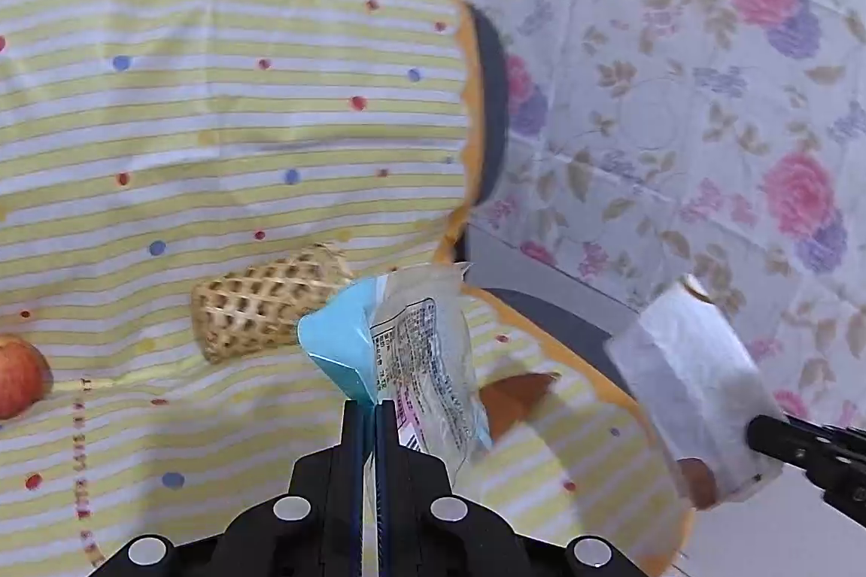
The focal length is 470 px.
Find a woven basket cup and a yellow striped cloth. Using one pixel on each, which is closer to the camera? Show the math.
Woven basket cup: pixel (242, 314), depth ≈ 36.7 cm
Yellow striped cloth: pixel (104, 144), depth ≈ 30.1 cm
Compare the depths: 30.1 < 36.7
Answer: yellow striped cloth
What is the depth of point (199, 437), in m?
0.311
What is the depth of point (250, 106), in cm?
36.1
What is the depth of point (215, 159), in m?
0.358
